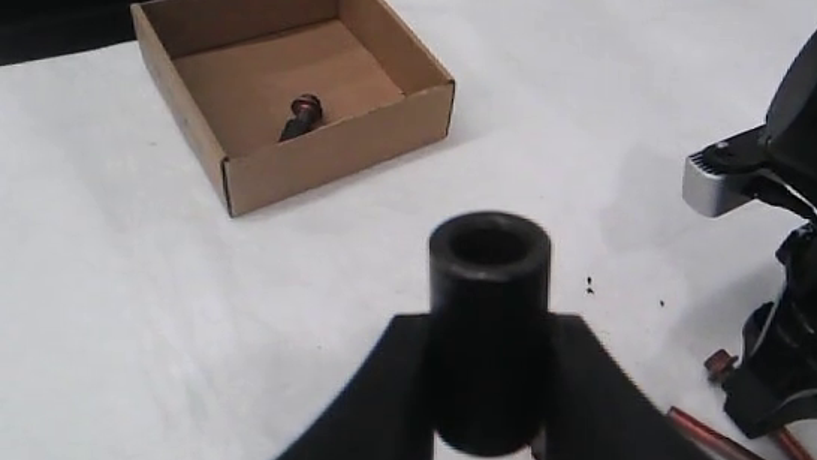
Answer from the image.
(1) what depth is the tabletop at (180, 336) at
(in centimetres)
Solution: around 37.2 centimetres
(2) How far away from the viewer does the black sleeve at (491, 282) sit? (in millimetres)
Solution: around 96 millimetres
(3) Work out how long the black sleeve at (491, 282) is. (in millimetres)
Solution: around 36 millimetres
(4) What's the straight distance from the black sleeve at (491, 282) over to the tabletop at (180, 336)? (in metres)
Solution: around 0.322 metres
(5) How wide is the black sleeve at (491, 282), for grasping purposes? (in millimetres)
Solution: around 17 millimetres
